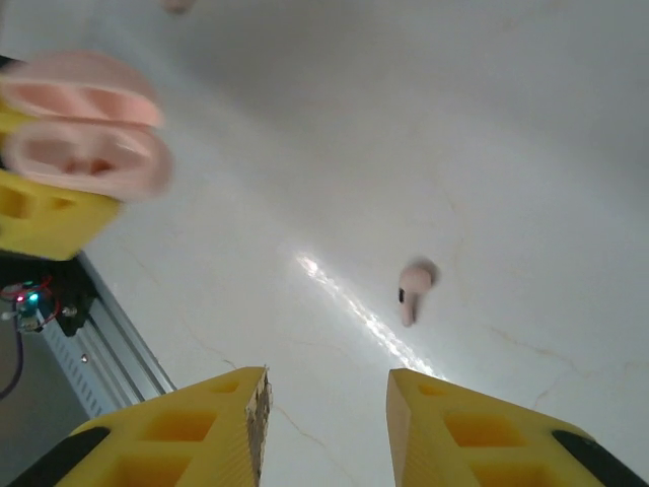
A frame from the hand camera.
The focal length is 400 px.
Q: Which of the image's two halves, right or left, should you print if you want the pink case @ (91,142) in the print?
A: Left
Q: For the pink case @ (91,142) to be kept by the crop, which half of the frame should be trimmed off, left or right?
A: Right
